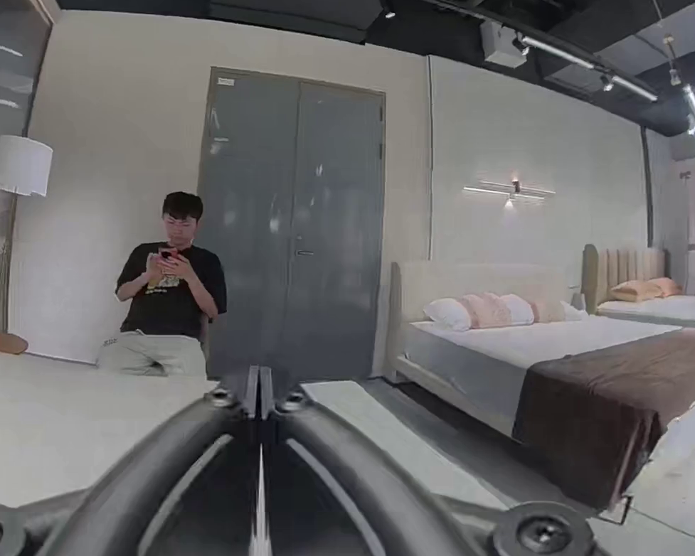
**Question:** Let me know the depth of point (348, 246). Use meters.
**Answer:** 3.12 meters

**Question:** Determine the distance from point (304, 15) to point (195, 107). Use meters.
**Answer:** 1.13 meters

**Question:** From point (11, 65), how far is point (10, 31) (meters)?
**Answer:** 0.24 meters

